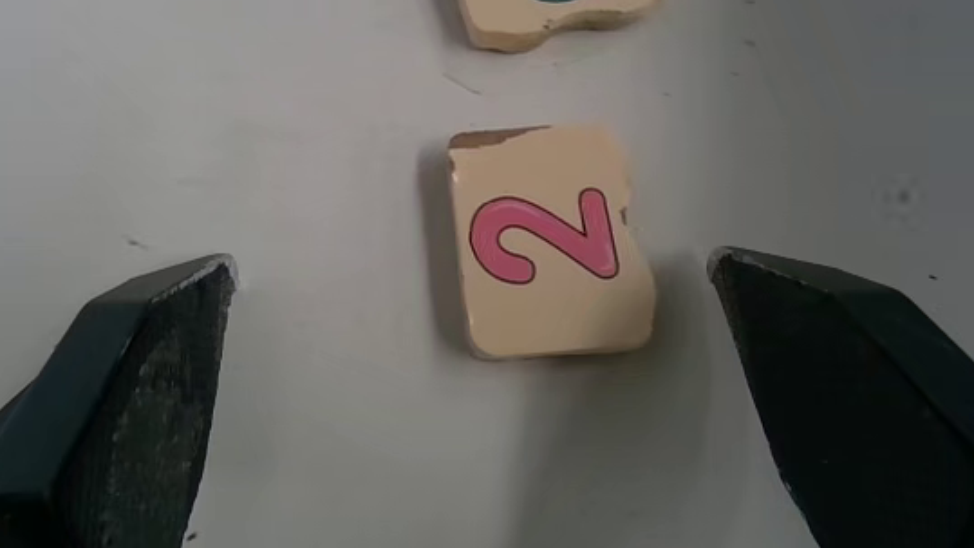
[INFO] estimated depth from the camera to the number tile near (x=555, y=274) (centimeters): 10
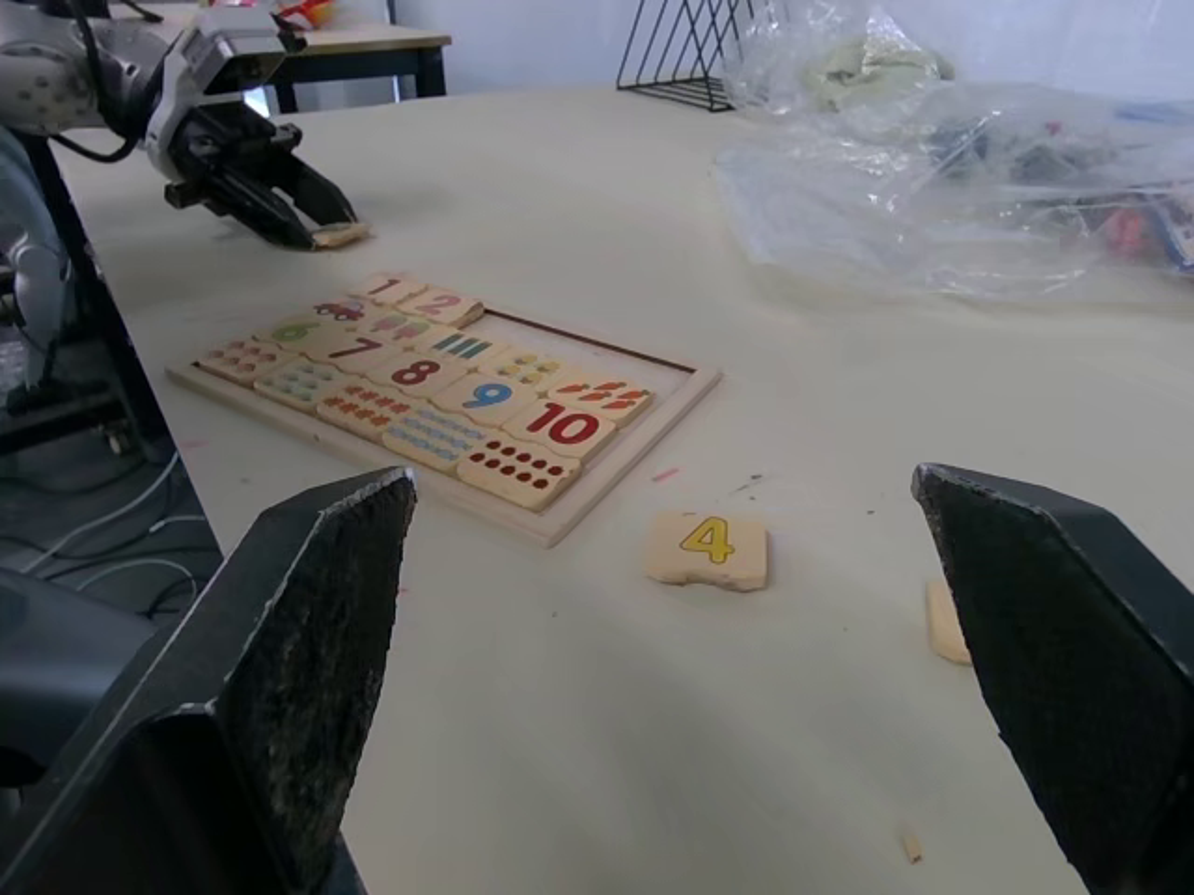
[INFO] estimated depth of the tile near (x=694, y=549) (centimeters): 22
